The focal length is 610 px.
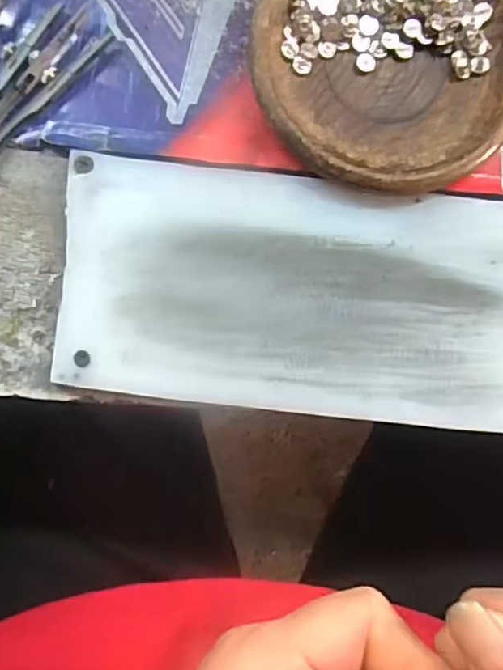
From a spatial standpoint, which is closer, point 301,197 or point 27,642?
point 301,197

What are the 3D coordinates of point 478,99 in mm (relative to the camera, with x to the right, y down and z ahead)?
(94, -98, 252)

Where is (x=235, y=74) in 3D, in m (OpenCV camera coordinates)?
(-0.007, -0.110, 0.254)

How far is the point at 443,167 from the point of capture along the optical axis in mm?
239

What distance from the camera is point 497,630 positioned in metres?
0.16

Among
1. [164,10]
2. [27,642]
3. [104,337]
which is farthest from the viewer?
[27,642]

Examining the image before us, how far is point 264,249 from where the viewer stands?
24.2 centimetres

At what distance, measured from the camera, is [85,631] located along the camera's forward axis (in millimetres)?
337

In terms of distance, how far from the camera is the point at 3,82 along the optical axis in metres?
0.24

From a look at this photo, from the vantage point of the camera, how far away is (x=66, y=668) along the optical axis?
32.8cm

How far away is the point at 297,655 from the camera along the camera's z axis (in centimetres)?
17.2

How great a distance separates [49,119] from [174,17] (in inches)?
2.74

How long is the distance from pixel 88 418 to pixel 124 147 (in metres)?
0.20

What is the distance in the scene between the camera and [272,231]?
0.24 m

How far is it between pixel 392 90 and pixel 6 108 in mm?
158

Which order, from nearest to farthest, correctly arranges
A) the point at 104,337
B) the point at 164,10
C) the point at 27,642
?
the point at 104,337 < the point at 164,10 < the point at 27,642

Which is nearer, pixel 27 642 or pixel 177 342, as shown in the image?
pixel 177 342

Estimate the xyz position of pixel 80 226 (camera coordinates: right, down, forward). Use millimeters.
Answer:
(-66, -42, 236)

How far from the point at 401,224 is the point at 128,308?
4.45 inches

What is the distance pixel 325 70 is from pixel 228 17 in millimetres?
49

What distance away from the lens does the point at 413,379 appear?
0.24 metres

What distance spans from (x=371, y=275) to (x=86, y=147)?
12.5cm

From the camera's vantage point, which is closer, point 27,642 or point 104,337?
point 104,337
